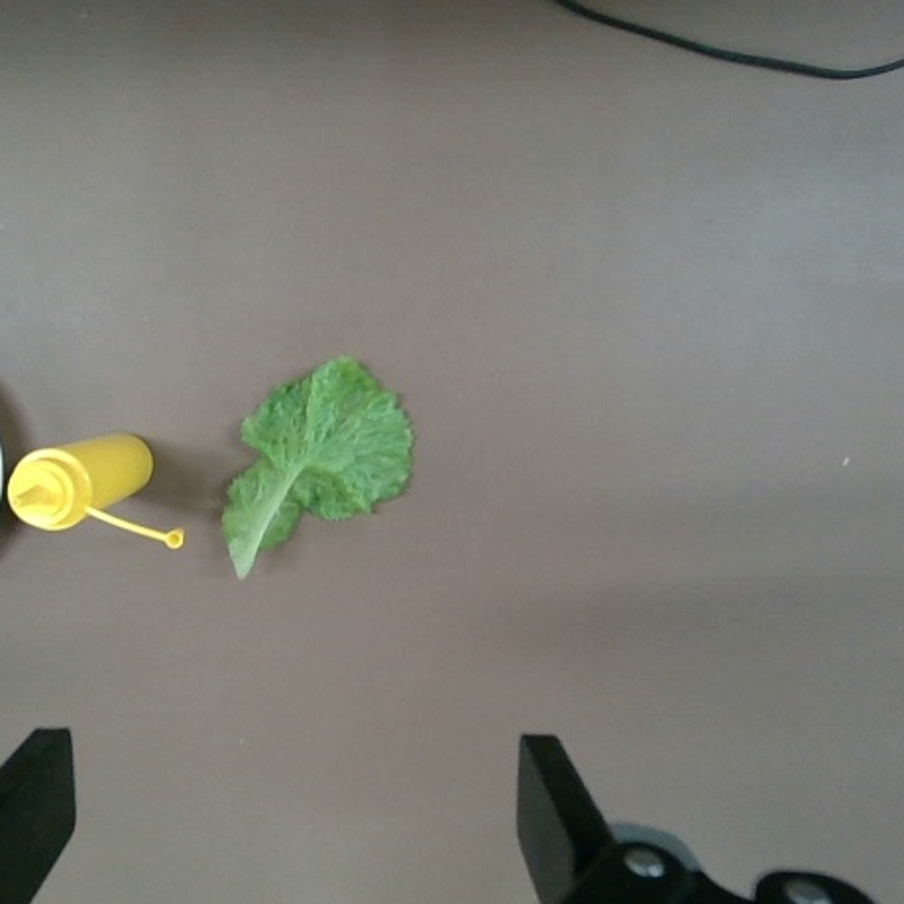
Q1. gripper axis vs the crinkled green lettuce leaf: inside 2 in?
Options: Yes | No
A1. Yes

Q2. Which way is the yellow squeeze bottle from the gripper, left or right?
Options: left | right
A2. left

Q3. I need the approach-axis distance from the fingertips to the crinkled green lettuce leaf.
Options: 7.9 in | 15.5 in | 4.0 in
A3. 15.5 in

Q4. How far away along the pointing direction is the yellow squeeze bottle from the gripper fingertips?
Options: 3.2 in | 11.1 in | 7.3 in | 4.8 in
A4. 11.1 in

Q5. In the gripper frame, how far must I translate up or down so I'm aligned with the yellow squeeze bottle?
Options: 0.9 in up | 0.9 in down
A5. 0.9 in up

